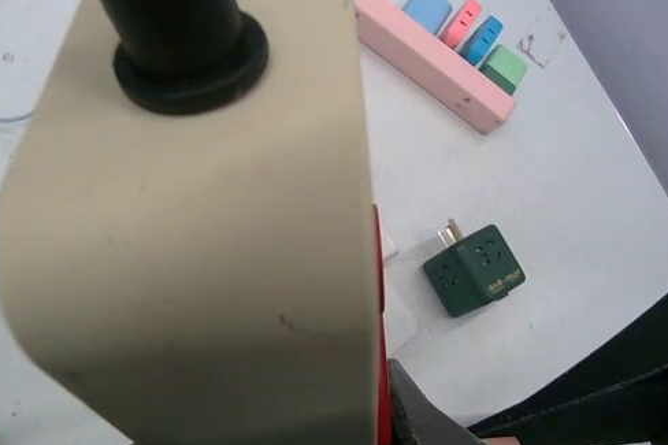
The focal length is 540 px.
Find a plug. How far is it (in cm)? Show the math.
Location: (477, 273)
Edge pixels: (431, 284), (506, 242)
Size in pixels = √((506 - 431)² + (284 - 242)²) = 86 px
True size ≈ 7.3 cm
Distance from the camera = focal length × true size / size in pixels = 540 × 7.3 / 86 = 45.8 cm
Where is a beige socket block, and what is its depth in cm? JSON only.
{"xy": [188, 263], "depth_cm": 4.7}
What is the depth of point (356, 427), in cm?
6.9
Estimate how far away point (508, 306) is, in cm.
51.0
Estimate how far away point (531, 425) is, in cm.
16.8
